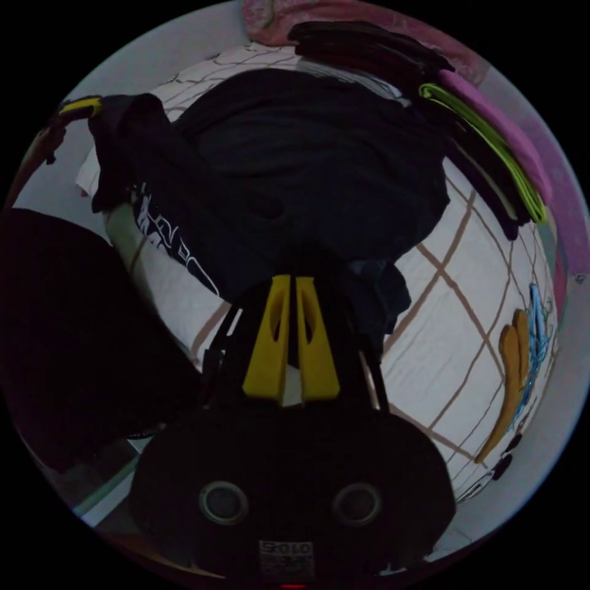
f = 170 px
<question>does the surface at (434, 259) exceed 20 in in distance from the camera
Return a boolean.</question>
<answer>false</answer>
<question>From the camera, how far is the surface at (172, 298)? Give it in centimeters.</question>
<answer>27.7</answer>
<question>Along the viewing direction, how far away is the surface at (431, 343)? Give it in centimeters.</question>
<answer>25.3</answer>
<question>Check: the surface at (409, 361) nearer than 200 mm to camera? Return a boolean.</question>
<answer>false</answer>
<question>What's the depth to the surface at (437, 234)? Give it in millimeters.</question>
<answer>254</answer>
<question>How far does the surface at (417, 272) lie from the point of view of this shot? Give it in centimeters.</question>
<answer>25.5</answer>
